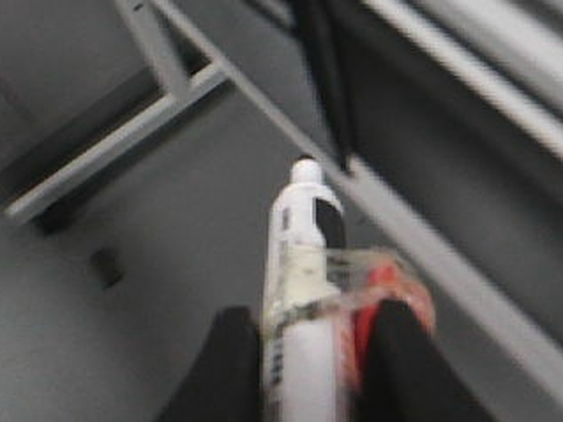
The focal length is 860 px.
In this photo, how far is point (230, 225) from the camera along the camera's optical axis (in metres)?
1.24

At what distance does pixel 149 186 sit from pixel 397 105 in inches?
31.84

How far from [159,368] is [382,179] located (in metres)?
0.59

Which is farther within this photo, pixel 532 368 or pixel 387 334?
pixel 532 368

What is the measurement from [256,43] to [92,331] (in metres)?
0.67

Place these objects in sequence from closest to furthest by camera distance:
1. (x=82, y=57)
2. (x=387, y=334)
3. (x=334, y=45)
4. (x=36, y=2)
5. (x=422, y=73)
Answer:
(x=387, y=334) → (x=422, y=73) → (x=334, y=45) → (x=36, y=2) → (x=82, y=57)

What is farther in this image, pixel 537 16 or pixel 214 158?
pixel 214 158

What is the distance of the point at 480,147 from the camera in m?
0.47

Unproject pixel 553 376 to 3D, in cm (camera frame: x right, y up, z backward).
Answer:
(19.6, -11.9, -63.0)

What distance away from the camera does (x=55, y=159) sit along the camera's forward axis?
1253mm

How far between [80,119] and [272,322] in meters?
1.15

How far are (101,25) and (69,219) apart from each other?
1.080ft

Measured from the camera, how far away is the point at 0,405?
3.918ft

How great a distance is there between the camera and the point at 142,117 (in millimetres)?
1261

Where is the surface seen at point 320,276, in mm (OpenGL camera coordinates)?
(5, -8, -113)

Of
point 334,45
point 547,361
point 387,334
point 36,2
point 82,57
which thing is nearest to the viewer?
point 387,334

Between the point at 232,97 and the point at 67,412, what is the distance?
20.06 inches

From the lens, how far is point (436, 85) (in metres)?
0.46

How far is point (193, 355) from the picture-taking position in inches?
45.90

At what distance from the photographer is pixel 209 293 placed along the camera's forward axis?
120.2 centimetres

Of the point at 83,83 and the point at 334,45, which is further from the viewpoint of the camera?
the point at 83,83

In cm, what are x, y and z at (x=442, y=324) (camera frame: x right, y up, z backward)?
(20.3, -14.2, -109.9)

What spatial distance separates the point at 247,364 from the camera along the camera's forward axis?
98 mm
